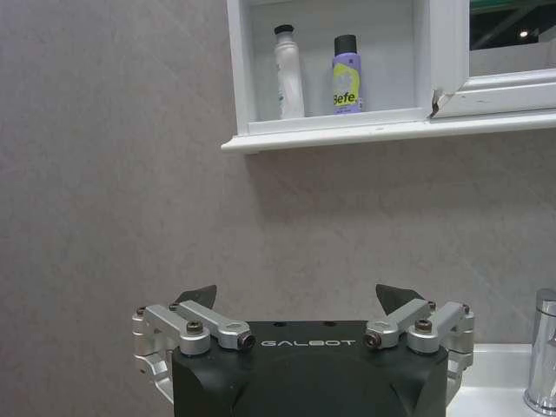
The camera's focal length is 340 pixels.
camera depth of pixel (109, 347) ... 71.6 centimetres
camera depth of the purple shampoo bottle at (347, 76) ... 51.2 centimetres
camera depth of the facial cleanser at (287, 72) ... 52.8 centimetres
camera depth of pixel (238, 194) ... 63.5 centimetres
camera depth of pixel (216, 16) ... 59.5 centimetres
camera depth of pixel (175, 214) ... 65.8 centimetres
